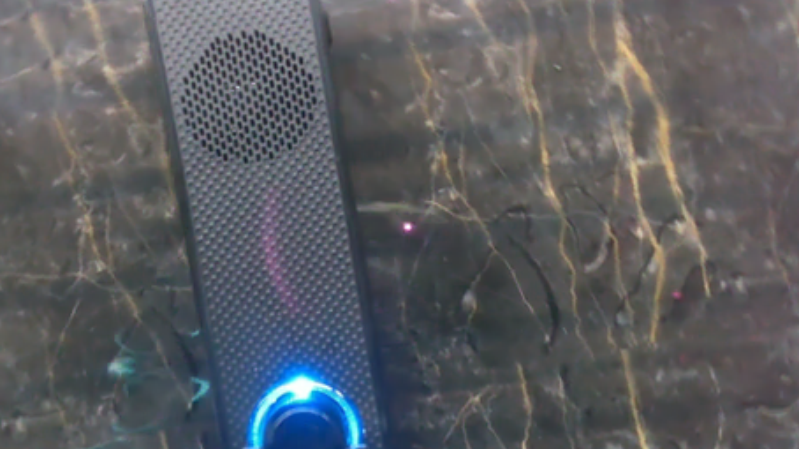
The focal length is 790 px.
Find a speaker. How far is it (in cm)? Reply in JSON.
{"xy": [238, 32], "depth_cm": 23.0}
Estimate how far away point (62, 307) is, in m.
0.325
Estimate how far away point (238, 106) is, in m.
0.231
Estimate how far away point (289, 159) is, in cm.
23.1
